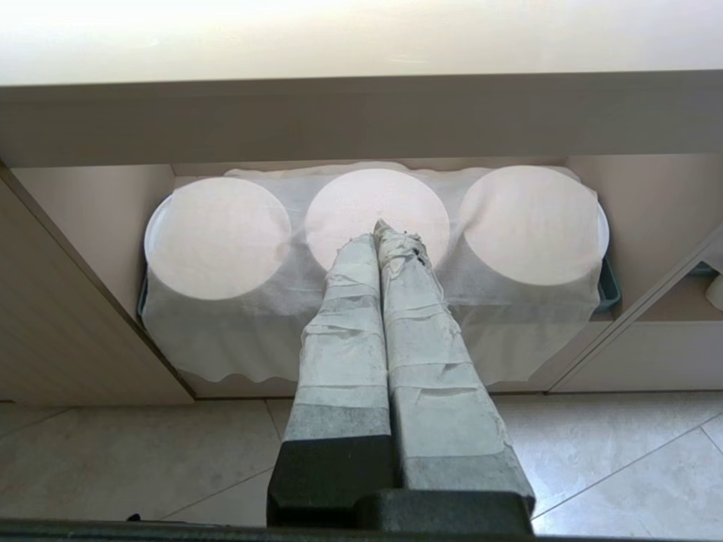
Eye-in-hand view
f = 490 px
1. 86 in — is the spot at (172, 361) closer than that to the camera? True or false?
true
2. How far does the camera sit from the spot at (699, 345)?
about 37.4 in
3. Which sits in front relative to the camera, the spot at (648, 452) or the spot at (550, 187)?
the spot at (550, 187)
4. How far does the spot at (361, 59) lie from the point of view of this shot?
about 15.3 in
